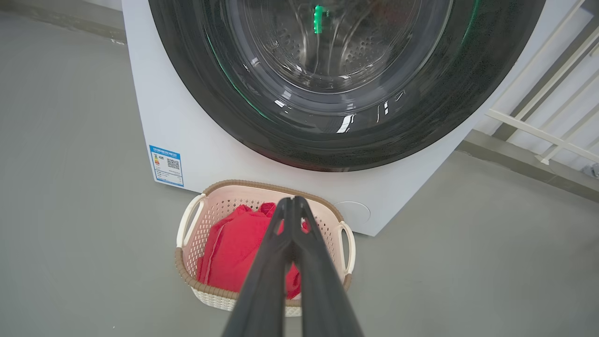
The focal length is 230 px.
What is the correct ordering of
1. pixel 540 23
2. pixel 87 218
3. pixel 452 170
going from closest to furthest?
pixel 540 23 < pixel 87 218 < pixel 452 170

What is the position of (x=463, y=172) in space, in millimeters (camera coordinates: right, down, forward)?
(753, 45, 1028)

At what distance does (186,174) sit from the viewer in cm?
49.1

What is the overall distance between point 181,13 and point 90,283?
1.447ft

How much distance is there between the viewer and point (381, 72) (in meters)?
0.332

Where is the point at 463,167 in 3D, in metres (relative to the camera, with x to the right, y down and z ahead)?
(0.787, 0.020, 1.074)

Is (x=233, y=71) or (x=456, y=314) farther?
(x=456, y=314)

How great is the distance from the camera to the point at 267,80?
356 millimetres

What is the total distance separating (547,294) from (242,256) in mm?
875

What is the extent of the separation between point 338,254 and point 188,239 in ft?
0.846

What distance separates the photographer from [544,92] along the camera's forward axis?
1.013m

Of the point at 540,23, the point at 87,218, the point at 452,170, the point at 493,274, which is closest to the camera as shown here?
the point at 540,23

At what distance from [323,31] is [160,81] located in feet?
0.865

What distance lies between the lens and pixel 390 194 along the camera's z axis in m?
0.478

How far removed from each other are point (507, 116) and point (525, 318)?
1037mm

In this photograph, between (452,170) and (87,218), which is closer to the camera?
(87,218)

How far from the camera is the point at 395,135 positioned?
350 millimetres

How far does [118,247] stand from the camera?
412 mm

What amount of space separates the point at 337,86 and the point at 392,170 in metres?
0.196

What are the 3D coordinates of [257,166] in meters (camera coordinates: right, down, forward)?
(-0.083, 0.008, 0.456)

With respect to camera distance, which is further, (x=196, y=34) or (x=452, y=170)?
(x=452, y=170)

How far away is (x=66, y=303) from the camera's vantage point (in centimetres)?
32.9

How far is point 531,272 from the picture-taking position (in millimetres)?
662
